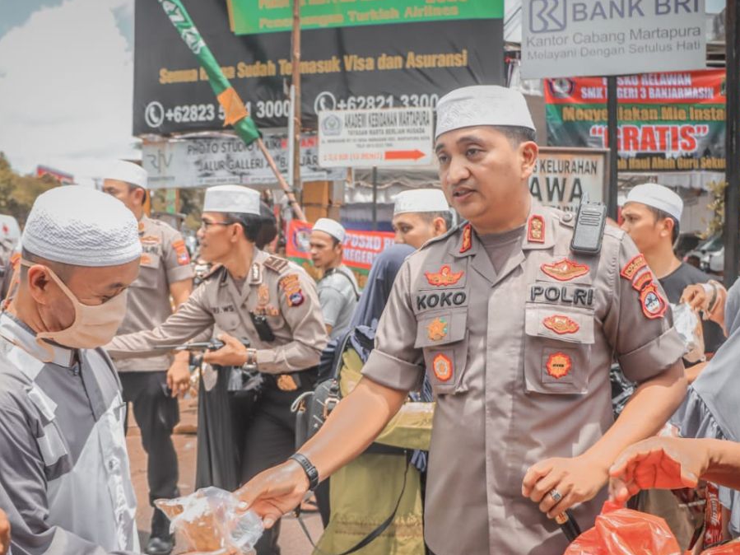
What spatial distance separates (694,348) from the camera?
4156 mm

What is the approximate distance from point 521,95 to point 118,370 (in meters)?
3.75

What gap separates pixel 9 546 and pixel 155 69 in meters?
15.0

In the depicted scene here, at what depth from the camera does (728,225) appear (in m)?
7.06

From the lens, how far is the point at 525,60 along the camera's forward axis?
7.87 meters

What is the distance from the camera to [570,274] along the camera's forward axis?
2.36 metres

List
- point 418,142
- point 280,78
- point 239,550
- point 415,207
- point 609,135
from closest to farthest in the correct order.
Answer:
point 239,550, point 415,207, point 609,135, point 418,142, point 280,78

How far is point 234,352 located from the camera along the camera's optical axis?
4202mm

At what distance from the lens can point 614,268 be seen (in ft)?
7.73

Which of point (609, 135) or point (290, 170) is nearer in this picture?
point (609, 135)

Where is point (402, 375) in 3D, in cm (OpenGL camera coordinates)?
(11, -33, -257)

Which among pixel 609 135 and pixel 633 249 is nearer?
pixel 633 249

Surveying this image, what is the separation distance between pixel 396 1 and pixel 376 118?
5.63 metres

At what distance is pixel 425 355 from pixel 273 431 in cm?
205

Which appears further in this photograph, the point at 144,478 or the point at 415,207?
the point at 144,478

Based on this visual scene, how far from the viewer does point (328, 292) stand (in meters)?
5.99

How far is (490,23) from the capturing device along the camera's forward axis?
45.1 ft

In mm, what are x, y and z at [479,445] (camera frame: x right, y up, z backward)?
(331, -510, -2338)

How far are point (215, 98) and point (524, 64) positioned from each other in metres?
8.54

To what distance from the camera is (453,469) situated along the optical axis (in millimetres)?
2381

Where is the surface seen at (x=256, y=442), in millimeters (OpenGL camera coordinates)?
(-638, -926, -4294)

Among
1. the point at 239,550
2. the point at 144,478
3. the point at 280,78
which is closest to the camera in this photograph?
the point at 239,550

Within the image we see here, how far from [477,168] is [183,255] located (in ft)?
11.9
